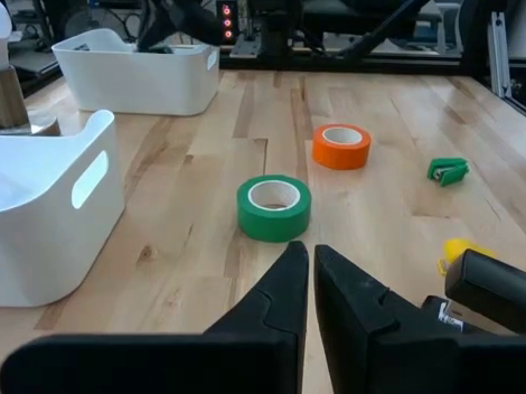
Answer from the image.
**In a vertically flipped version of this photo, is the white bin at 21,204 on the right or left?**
Left.

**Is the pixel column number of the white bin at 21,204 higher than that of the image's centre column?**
No.

